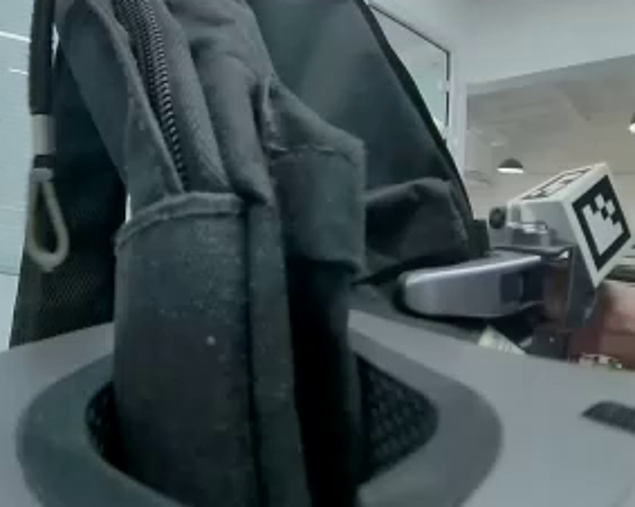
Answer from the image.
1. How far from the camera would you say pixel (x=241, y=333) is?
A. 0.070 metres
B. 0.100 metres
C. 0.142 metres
A
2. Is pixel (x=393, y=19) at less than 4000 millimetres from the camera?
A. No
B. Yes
B
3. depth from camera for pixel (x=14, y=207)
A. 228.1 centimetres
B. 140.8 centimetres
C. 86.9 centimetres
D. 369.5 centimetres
C
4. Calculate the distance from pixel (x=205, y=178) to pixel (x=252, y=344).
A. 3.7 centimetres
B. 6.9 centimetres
A
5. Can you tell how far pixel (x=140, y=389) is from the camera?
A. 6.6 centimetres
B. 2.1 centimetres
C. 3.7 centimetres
A
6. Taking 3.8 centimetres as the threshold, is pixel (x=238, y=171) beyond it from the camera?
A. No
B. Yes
B
